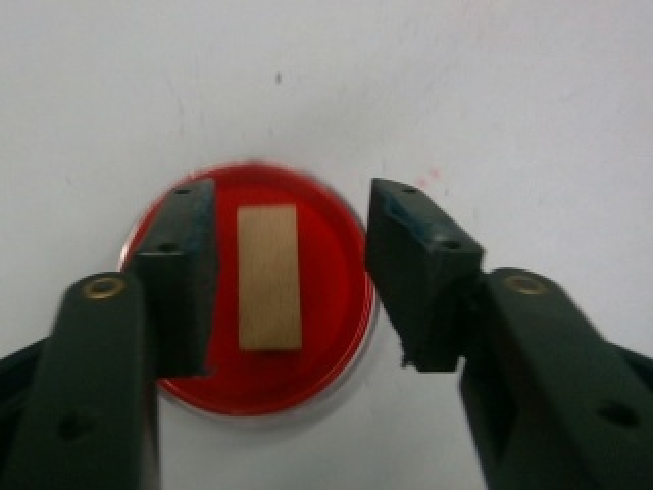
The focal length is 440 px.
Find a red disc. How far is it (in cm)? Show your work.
Position in the image: (258, 382)
Edges: (259, 412), (288, 169)
Span in the image = sqrt((288 - 259)**2 + (412 - 169)**2) = 245 px
Physical span ~ 7.2 cm
Distance = focal length * physical span / span in the image = 440 * 7.2 / 245 = 12.9 cm
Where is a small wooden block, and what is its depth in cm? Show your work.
Position in the image: (270, 321)
Edges: (268, 207), (270, 350)
Span in the image = sqrt((270 - 268)**2 + (350 - 207)**2) = 143 px
Physical span ~ 3.9 cm
Distance = focal length * physical span / span in the image = 440 * 3.9 / 143 = 12.0 cm
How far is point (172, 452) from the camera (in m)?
0.134
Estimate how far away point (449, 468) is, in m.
0.129
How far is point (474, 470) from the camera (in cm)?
12.8
